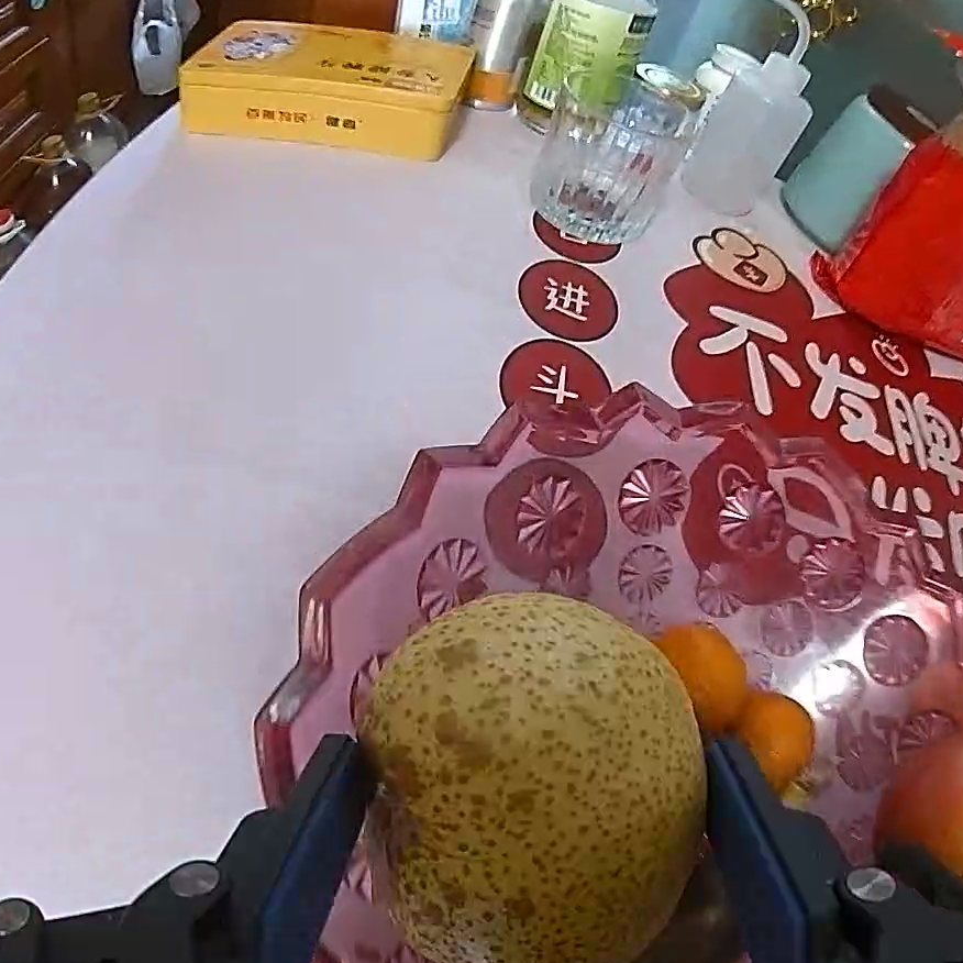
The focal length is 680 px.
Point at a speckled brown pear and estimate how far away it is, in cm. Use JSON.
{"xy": [537, 822], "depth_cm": 9.3}
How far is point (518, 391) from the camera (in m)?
0.309
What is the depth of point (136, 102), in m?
1.048
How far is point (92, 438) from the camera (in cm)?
24.3
